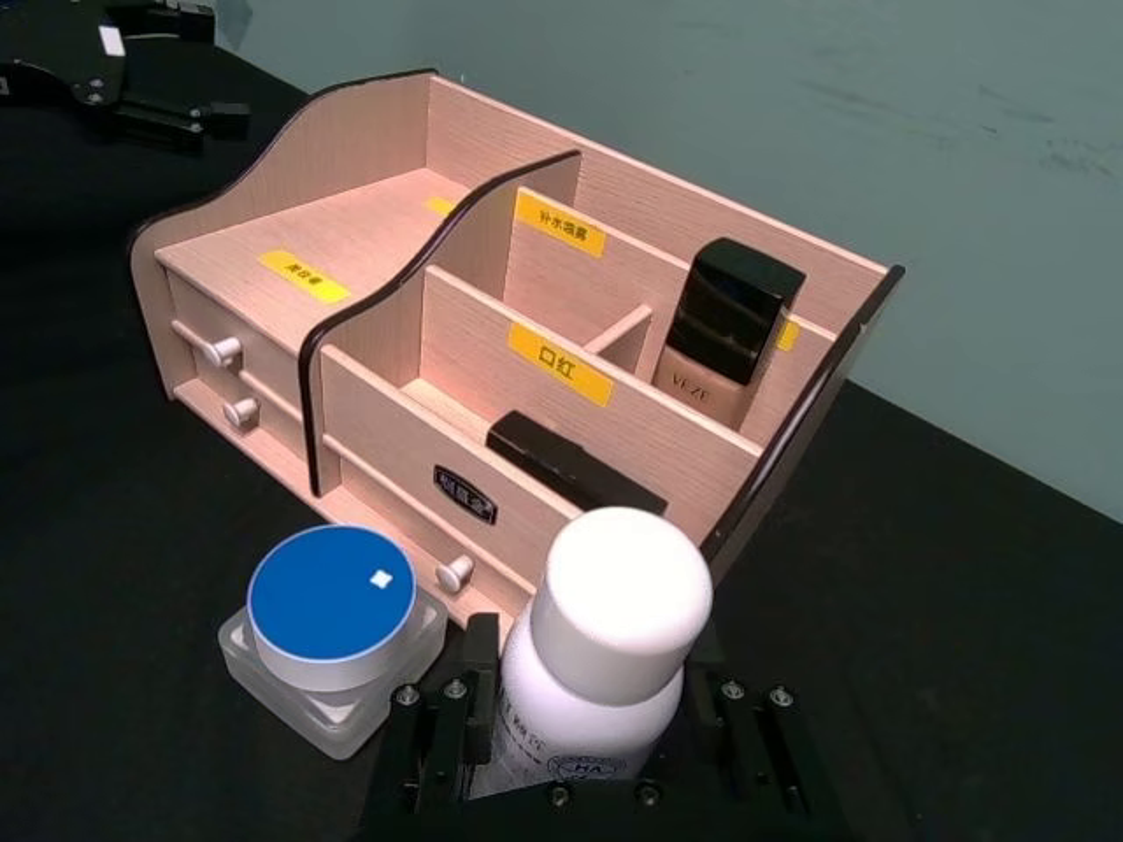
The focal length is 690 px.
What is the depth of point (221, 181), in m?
0.535
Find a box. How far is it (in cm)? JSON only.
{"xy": [434, 262], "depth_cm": 29.5}
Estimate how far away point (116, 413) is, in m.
0.339
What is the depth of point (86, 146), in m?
0.541
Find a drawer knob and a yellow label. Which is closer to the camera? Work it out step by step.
Drawer knob: at (239, 413), depth ≈ 32.2 cm
Yellow label: at (579, 376), depth ≈ 26.7 cm
Compare the depths: 26.7 < 32.2
Answer: yellow label
